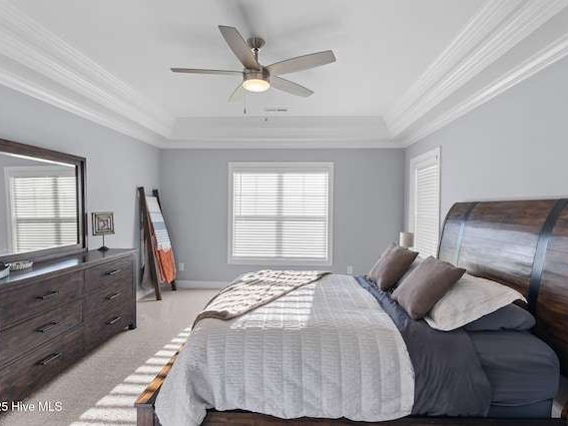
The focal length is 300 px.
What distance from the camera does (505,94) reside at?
7.82 feet

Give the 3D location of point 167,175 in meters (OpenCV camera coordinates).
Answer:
(-1.92, -0.63, 5.04)

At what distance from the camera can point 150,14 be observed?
82.8 inches

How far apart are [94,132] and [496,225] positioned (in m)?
4.12

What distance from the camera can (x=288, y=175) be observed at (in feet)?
16.2

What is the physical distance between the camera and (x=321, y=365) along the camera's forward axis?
1.59m

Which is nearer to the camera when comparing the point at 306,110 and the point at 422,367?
the point at 422,367

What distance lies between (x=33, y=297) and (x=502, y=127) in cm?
378

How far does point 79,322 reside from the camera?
264 cm

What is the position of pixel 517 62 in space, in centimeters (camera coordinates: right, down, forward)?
(166, -107, 211)

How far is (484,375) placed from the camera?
1519 mm

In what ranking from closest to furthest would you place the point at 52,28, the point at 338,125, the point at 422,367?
1. the point at 422,367
2. the point at 52,28
3. the point at 338,125

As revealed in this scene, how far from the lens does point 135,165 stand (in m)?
4.34

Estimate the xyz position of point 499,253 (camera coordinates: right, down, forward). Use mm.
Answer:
(1531, 290, 2115)

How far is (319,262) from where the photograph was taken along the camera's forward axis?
4.93m

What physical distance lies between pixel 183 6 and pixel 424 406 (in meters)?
2.80

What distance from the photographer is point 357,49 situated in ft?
8.20

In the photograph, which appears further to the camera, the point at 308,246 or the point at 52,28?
the point at 308,246

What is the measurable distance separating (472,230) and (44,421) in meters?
3.39

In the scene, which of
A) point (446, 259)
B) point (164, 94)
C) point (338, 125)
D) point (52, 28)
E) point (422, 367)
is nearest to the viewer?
point (422, 367)

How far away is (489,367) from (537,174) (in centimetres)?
136

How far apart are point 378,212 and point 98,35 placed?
4.06 metres

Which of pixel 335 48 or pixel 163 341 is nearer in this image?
pixel 335 48
